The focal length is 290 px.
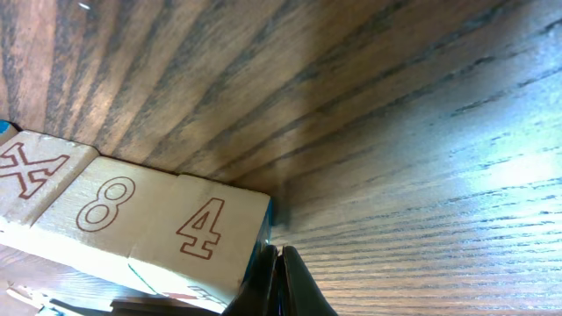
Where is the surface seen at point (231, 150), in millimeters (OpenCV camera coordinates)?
(-13, -2, 77)

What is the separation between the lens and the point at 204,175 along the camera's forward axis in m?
0.089

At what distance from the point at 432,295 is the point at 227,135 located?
100 millimetres

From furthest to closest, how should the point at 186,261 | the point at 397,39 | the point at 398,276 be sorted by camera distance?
the point at 398,276, the point at 186,261, the point at 397,39

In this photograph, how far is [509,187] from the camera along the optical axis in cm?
6.0

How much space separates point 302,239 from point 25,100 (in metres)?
0.099

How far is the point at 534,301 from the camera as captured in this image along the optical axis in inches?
3.62

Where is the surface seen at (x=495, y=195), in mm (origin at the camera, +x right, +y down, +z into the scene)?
(49, 9, 63)

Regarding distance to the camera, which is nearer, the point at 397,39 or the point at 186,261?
the point at 397,39

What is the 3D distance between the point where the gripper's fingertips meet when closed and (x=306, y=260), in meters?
0.025

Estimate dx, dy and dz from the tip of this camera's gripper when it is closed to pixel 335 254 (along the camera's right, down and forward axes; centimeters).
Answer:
(2.1, 0.2, 1.1)

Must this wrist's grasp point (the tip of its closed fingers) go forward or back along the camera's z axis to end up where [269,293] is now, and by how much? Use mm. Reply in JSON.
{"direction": "back", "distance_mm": 32}

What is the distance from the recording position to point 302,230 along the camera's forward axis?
9.8 centimetres

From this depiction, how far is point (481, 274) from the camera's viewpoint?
0.088m

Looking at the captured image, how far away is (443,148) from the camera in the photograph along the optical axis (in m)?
0.058

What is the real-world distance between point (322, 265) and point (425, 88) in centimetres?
8.7

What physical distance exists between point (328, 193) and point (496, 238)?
4.5 cm

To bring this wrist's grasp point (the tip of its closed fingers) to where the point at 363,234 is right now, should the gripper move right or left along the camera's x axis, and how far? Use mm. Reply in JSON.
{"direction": "right", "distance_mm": 27}

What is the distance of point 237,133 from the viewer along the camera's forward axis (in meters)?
0.071

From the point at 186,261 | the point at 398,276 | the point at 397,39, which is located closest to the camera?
the point at 397,39

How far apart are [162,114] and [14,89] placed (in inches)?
1.96

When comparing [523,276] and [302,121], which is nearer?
[302,121]

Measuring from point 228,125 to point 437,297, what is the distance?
0.104 meters

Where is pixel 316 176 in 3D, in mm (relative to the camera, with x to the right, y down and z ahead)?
(10, 5, 75)

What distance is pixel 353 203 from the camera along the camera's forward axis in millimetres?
79

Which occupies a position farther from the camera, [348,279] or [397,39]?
[348,279]

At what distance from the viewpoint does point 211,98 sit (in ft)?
0.213
